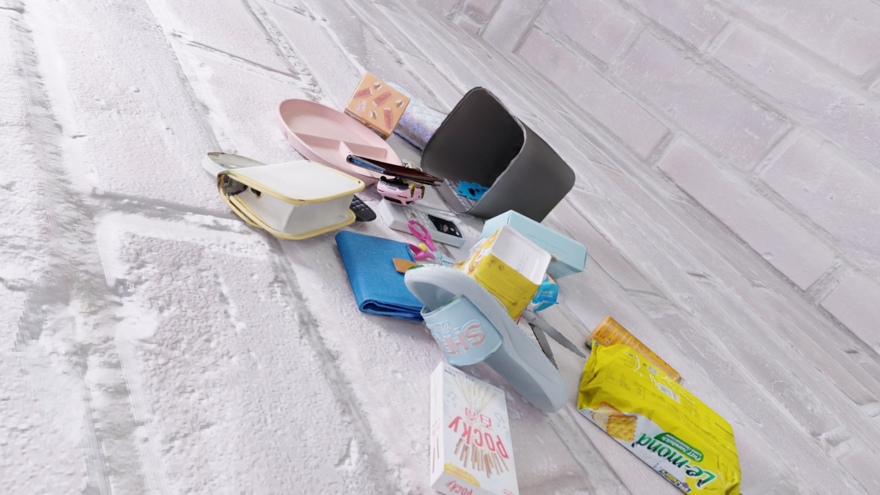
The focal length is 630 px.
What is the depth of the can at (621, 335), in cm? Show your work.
Opposite edges: (585, 339), (681, 377)
True size ≈ 15.7 cm
Apparent size = sqrt((681 - 585)^2 + (377 - 339)^2) = 103 px
Distance = focal length * true size / apparent size = 630 * 15.7 / 103 = 96.0 cm
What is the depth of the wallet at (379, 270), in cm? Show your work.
Opposite edges: (378, 237), (378, 315)
True size ≈ 9.7 cm
Apparent size = 315 - 237 = 78 px
Distance = focal length * true size / apparent size = 630 * 9.7 / 78 = 78.3 cm
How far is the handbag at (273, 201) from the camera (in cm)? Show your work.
Opposite edges: (204, 168), (363, 183)
True size ≈ 20.1 cm
Apparent size = sqrt((363 - 204)^2 + (183 - 168)^2) = 160 px
Distance = focal length * true size / apparent size = 630 * 20.1 / 160 = 79.1 cm
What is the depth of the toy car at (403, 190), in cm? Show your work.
Opposite edges: (377, 184), (423, 197)
True size ≈ 7.3 cm
Apparent size = sqrt((423 - 377)^2 + (197 - 184)^2) = 48 px
Distance = focal length * true size / apparent size = 630 * 7.3 / 48 = 95.8 cm
